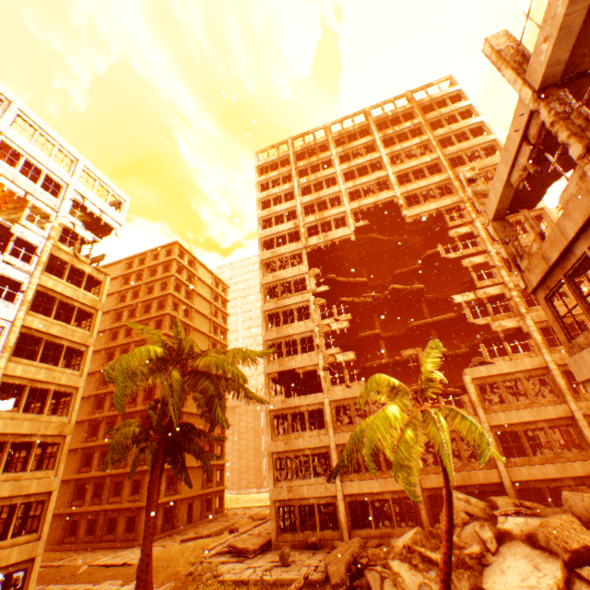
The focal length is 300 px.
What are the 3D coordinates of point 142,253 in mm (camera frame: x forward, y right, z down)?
(46719, -24162, -6643)

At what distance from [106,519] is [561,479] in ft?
127

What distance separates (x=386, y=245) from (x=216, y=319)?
31754mm

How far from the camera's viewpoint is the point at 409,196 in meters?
29.8

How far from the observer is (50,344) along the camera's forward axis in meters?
21.6

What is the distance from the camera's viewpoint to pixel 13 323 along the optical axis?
58.0 ft

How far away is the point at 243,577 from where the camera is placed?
15.1 meters

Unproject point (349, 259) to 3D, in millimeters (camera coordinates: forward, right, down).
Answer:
(33156, 6165, -3989)

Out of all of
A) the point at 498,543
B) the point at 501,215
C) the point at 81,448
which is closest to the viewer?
the point at 501,215

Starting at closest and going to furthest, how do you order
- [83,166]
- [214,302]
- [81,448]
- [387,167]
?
[83,166], [387,167], [81,448], [214,302]

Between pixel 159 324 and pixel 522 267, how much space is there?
42.4 metres

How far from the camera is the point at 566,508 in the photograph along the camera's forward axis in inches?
515

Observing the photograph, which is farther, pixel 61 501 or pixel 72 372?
pixel 61 501

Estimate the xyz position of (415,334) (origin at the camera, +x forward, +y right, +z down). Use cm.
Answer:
(3025, 1234, 402)

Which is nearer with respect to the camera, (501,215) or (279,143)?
(501,215)

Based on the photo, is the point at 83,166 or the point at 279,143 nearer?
the point at 83,166

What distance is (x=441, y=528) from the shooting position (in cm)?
1445

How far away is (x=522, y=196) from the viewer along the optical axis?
10664 millimetres

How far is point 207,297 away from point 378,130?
1373 inches

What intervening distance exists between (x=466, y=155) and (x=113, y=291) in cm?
4918

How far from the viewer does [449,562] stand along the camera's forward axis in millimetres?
8289

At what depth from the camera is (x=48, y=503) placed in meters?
17.2

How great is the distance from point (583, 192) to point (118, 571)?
109ft
